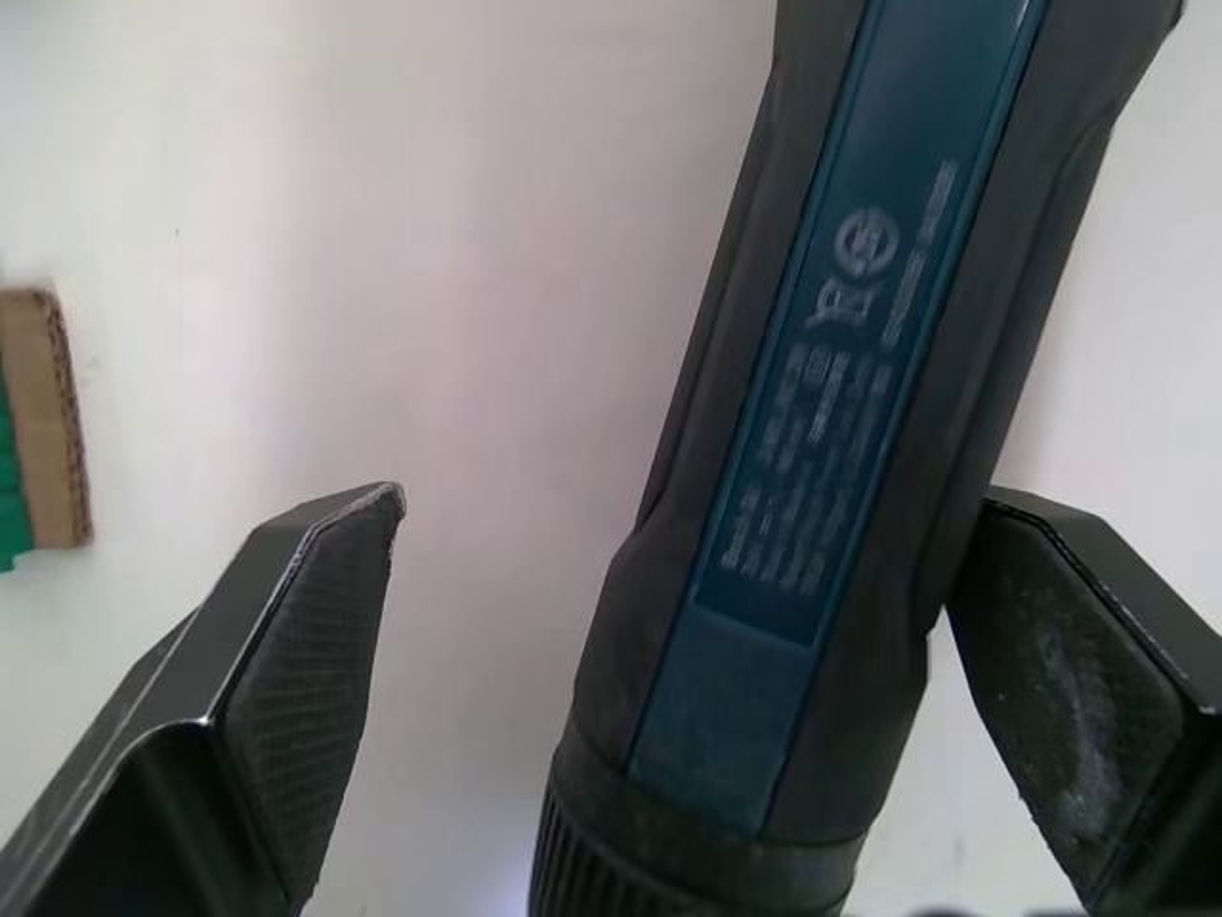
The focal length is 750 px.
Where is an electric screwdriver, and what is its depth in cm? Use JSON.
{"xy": [930, 134], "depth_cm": 6.8}
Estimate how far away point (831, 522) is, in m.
0.071
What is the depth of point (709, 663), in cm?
7.4
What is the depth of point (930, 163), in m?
0.069
